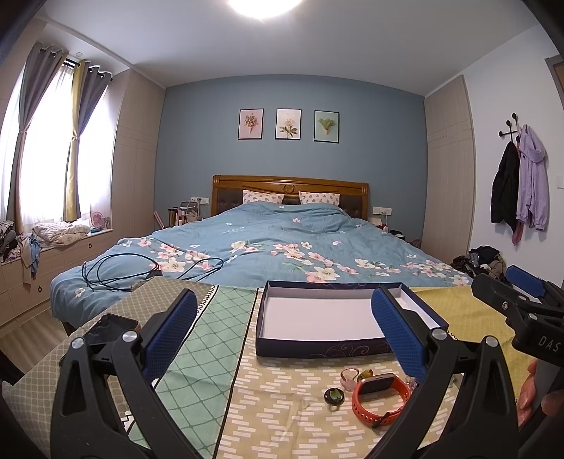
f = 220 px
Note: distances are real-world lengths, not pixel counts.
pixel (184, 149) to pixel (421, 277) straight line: 2.82 m
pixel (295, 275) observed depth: 0.66 m
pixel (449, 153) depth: 1.79 m
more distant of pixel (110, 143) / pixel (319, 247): pixel (110, 143)
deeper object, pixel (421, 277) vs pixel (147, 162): pixel (147, 162)
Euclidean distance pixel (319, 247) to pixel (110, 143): 2.39 m
